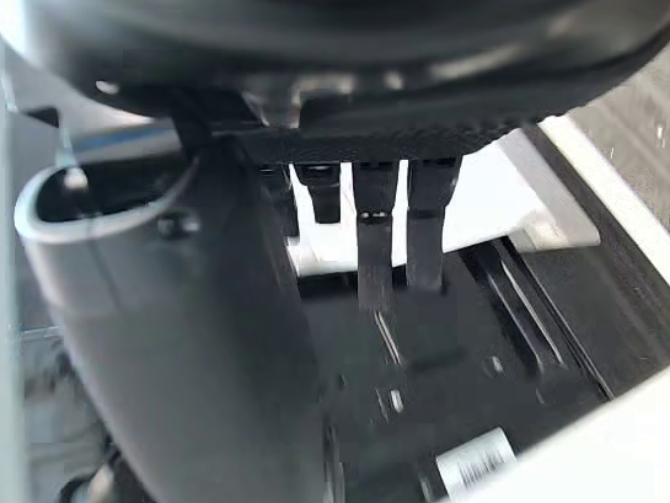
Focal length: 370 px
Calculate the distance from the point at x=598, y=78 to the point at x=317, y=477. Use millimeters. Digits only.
80
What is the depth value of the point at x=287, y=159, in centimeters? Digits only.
7.7
